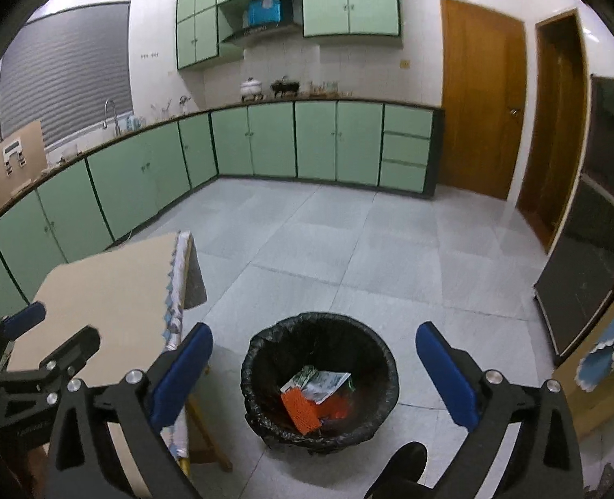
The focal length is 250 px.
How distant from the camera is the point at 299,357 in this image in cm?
64.0

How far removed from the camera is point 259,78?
2.21 m

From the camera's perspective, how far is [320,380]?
64.9 cm

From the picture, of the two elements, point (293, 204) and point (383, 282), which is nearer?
point (383, 282)

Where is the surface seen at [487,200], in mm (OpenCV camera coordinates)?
(1726, -490, 1909)

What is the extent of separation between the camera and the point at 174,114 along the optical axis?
2.15 m

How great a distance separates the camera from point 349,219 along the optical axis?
1623mm

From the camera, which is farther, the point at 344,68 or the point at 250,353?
the point at 344,68

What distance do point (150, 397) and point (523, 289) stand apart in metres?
1.55

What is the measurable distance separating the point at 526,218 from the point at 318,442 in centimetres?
248.2

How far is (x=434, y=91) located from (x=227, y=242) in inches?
85.97

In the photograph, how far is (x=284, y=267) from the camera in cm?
125.4

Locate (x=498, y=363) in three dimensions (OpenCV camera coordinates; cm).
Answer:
(74.5, 44.1, 68.1)

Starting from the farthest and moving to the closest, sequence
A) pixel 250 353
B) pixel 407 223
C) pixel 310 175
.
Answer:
pixel 310 175 > pixel 407 223 > pixel 250 353

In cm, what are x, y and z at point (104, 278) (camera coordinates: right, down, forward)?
(-48.2, 6.4, 44.2)

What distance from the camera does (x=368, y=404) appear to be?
47.8 centimetres

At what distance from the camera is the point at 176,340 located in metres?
0.32

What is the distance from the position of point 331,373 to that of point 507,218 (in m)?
2.03

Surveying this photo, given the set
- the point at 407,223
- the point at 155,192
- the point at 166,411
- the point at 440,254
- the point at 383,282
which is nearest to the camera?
the point at 166,411

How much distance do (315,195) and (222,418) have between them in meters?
1.68

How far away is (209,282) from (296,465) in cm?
93.3

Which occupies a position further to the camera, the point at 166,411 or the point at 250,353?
the point at 250,353

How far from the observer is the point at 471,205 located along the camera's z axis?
179.3cm
